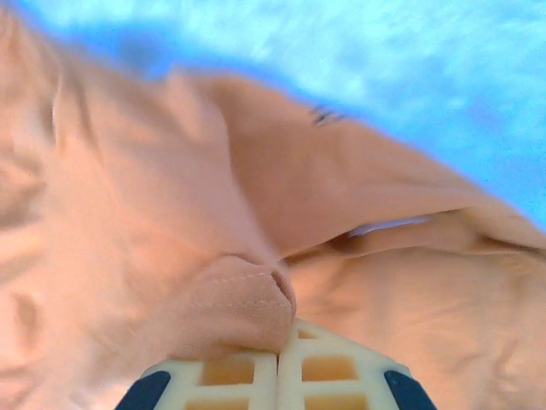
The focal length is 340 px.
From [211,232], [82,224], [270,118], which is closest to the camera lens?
[211,232]

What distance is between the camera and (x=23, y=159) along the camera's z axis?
244 mm

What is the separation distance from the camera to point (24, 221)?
23.3cm

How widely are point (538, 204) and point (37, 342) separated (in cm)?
36.2

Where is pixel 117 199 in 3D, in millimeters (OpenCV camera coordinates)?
(-104, -6, 222)

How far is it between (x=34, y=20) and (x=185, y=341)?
1.106 ft

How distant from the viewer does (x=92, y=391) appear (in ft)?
0.681

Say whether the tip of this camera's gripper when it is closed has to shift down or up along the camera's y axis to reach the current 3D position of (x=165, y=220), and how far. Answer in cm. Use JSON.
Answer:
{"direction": "up", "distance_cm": 2.8}

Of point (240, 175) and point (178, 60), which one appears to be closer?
point (240, 175)

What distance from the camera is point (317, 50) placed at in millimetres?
275

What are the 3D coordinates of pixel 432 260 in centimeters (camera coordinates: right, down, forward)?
(11.2, 3.6, 23.4)

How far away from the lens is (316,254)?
232 millimetres

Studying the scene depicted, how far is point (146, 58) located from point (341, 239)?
0.213 m

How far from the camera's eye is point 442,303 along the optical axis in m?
0.226

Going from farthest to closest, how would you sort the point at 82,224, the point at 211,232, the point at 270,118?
the point at 270,118
the point at 82,224
the point at 211,232

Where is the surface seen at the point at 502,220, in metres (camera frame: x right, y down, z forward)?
(0.156, 0.008, 0.227)

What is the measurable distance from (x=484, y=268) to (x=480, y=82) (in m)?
0.150

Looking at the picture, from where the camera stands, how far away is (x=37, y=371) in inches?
8.30

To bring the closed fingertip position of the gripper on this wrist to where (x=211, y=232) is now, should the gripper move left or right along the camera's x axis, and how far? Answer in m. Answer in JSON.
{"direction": "left", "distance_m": 0.038}

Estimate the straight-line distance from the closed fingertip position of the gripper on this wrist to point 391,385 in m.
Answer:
0.040

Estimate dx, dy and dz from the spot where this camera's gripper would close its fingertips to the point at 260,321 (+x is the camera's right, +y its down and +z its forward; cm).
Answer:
(-0.3, -1.0, -1.9)

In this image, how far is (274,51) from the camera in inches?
10.82

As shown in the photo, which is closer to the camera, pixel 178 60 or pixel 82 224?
pixel 82 224

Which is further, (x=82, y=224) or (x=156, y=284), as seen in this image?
(x=82, y=224)

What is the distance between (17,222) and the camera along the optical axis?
23.2cm

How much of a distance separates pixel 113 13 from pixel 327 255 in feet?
0.884

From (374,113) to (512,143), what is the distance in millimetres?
108
